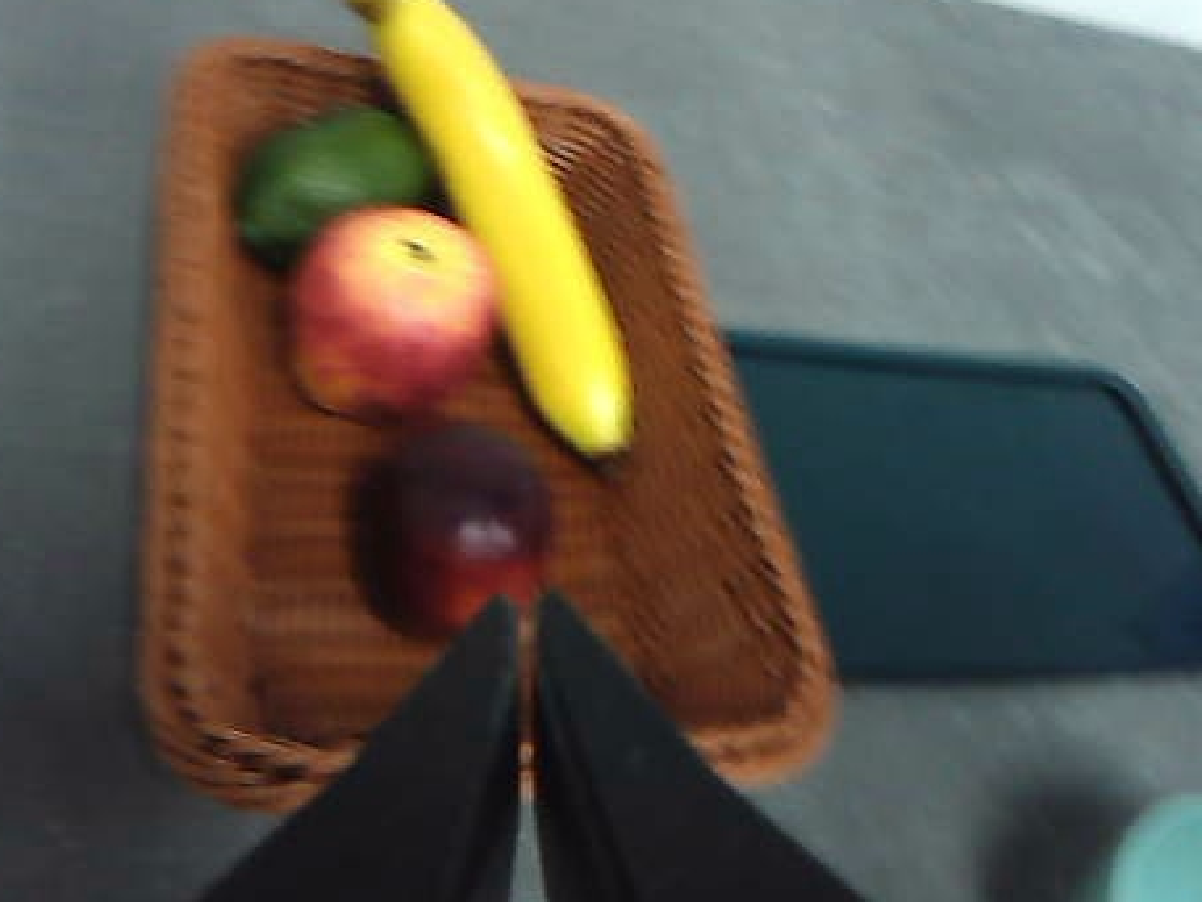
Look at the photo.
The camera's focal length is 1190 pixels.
I need the width of the red-orange fruit near (387, 308). Measure in inches. Round it.
approx. 3 inches
hey which is further back, the plum near (456, 522) or the banana near (511, 198)
the banana
Estimate depth: the red-orange fruit near (387, 308). Measure in inches. Round it.
approx. 15 inches
Depth of the green fruit near (330, 177) from the viewer? Measure in inches. Round it.
approx. 17 inches
